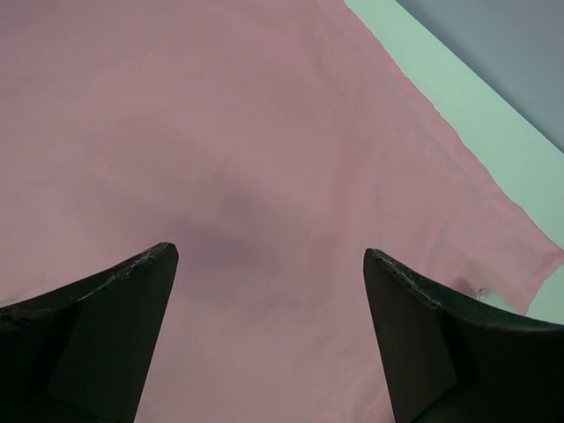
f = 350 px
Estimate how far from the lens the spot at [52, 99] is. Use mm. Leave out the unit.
292
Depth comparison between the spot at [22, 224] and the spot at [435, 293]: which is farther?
spot at [22, 224]
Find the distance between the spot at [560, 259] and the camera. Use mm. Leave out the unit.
518
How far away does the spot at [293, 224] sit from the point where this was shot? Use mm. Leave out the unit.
374
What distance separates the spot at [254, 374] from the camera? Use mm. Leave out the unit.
375
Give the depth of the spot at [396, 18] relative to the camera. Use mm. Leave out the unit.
399
